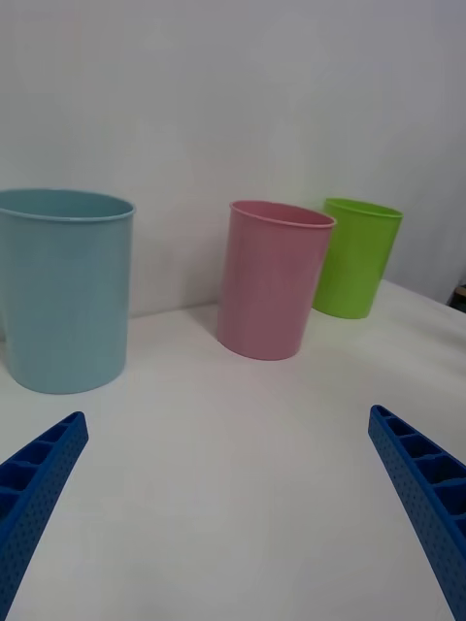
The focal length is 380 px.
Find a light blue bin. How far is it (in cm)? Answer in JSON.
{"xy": [64, 290], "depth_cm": 38.9}
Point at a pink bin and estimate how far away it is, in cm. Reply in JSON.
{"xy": [273, 280], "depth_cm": 51.0}
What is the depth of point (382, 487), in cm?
39.2
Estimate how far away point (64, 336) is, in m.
0.41
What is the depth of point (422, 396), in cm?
54.0
